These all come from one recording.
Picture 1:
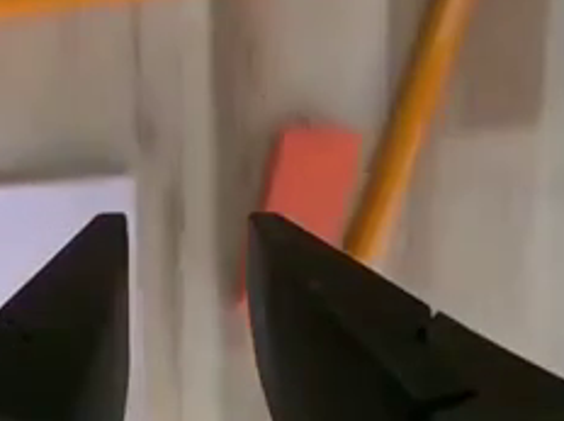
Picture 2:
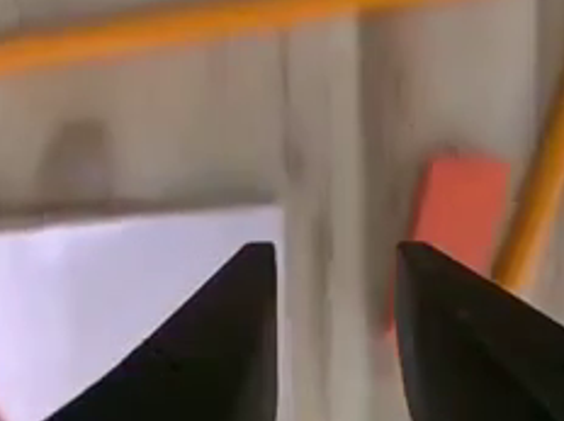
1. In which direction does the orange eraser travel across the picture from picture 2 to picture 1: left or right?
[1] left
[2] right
[1]
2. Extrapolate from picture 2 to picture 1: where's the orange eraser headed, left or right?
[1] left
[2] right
[1]
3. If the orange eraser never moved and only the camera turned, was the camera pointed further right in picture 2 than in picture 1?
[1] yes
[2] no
[2]
